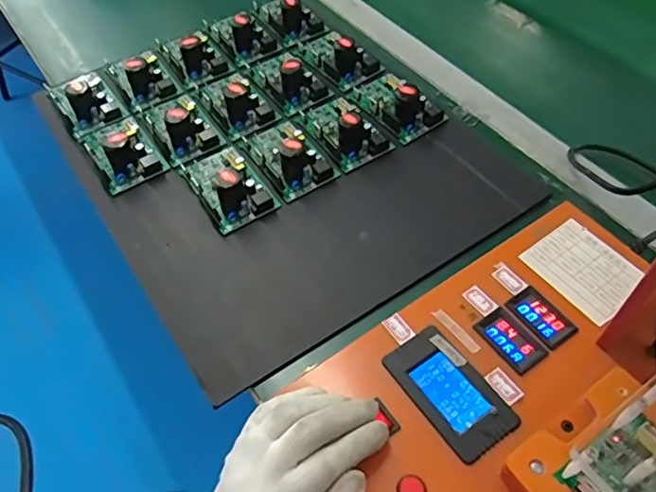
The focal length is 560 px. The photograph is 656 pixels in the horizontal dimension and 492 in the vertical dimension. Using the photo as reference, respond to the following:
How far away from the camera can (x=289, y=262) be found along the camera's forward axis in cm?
57.1

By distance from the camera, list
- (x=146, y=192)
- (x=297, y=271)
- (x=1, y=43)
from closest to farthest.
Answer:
1. (x=297, y=271)
2. (x=146, y=192)
3. (x=1, y=43)

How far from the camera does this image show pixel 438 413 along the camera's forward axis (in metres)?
0.38

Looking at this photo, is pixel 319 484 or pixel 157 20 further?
pixel 157 20

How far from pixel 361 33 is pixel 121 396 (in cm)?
158.5

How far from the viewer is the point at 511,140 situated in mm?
668

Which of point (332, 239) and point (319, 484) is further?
point (332, 239)

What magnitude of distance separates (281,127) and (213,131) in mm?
83

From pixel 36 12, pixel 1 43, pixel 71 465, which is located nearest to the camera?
pixel 36 12

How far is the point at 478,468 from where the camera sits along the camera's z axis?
1.162 feet

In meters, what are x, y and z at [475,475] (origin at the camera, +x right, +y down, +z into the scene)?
(0.093, 0.145, 0.352)

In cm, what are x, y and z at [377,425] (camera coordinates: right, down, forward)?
(3.1, 11.4, 35.6)

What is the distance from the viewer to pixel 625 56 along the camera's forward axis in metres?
1.04

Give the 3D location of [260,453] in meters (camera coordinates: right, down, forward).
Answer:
(-0.041, 0.127, 0.341)

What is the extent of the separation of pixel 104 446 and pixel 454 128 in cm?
173.2

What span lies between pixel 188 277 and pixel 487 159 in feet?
1.19

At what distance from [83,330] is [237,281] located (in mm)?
1564

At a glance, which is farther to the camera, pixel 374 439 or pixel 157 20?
pixel 157 20

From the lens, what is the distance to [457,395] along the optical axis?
1.259 feet

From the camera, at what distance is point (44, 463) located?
1912 millimetres

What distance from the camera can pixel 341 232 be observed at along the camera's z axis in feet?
1.93

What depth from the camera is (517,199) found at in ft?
1.97

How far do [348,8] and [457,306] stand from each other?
59.9 cm
